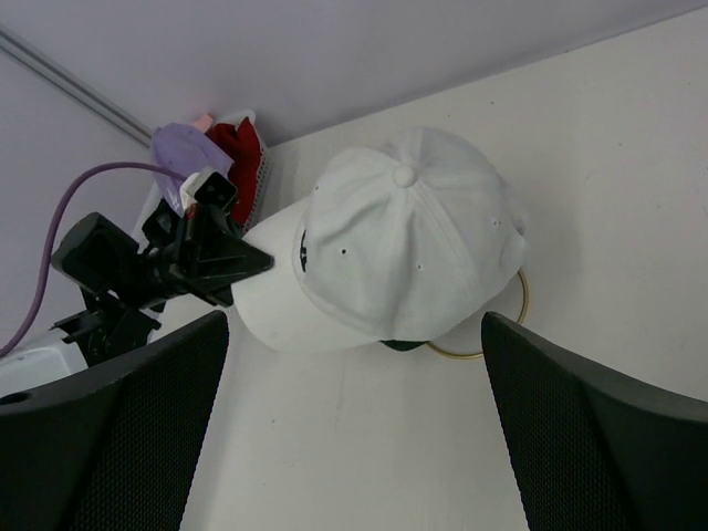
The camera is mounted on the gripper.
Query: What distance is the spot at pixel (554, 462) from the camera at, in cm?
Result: 9.5 centimetres or so.
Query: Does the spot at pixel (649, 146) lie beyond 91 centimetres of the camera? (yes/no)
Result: No
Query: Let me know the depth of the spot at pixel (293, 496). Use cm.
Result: Its depth is about 54.2 centimetres.
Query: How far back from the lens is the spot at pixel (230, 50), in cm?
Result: Close to 68.9 centimetres.
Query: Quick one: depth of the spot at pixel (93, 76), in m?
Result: Roughly 0.794 metres.
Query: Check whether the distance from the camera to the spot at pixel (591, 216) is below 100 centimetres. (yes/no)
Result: Yes
